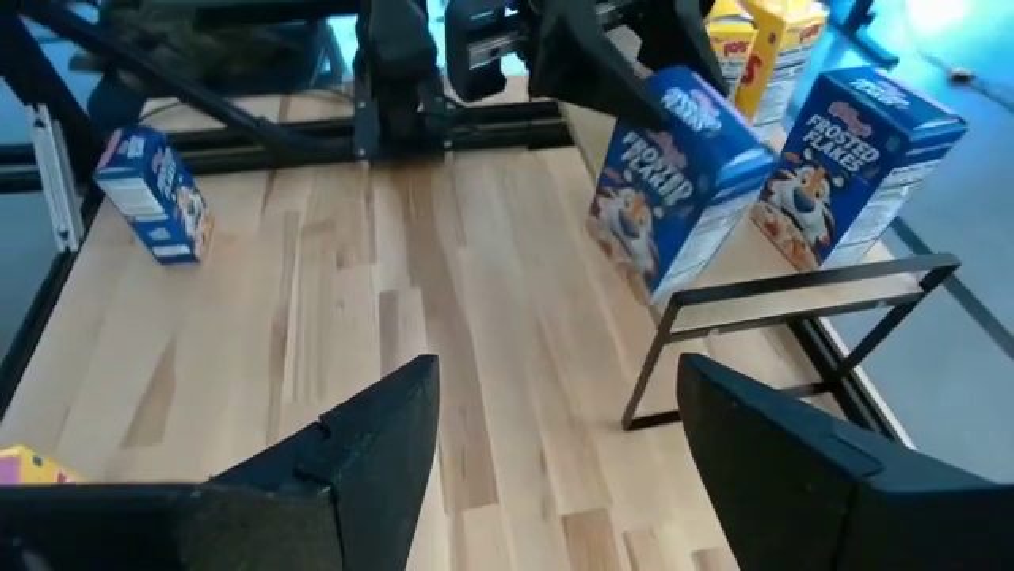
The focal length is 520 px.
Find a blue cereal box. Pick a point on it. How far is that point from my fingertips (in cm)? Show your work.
Where the fingertips would meet: pixel (568, 374), depth ≈ 10.9 cm
Blue cereal box: pixel (872, 140), depth ≈ 29.4 cm
Ahead = object depth - fingertip depth = 29.4 - 10.9 = 18.5 cm
Right of the fingertips ≈ 19.3 cm
Down from the fingertips ≈ -10.2 cm
Total distance = √(ahead² + right² + down²) = √(18.5² + 19.3² + (-10.2)²) = 28.6 cm
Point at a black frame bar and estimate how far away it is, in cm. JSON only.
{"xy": [835, 365], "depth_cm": 47.3}
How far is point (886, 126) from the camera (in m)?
0.284
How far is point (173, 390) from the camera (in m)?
0.456
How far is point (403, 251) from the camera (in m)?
0.572
